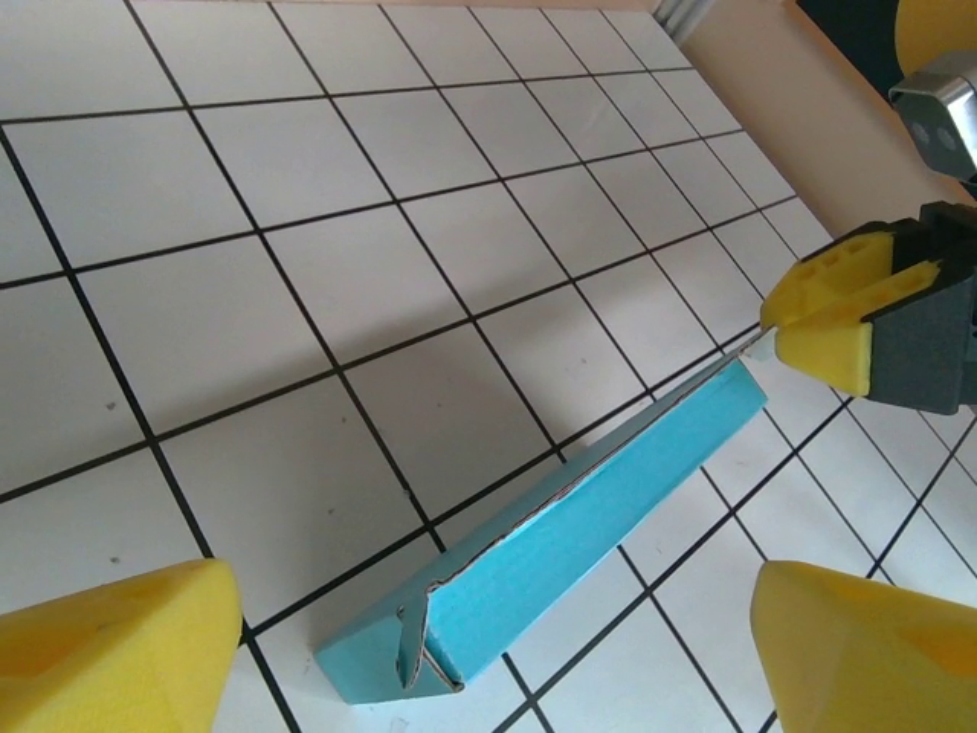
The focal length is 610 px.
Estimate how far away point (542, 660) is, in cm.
31.2
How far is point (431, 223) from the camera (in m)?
0.422
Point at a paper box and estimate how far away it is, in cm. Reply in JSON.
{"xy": [446, 625], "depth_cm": 17.1}
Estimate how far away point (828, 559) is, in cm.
43.5
